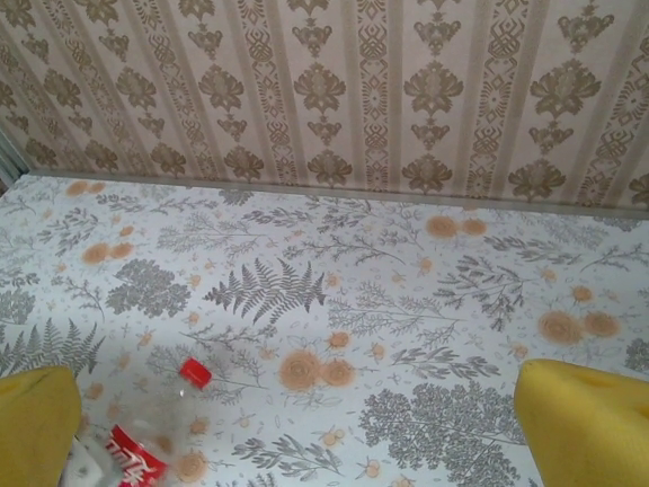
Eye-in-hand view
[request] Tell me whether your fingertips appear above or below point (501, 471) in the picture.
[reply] Above
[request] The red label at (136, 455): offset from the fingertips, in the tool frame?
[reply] Left 13.7 cm; down 28.5 cm; forward 19.2 cm
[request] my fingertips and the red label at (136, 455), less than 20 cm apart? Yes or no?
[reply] No
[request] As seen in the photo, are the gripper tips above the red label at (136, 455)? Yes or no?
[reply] Yes
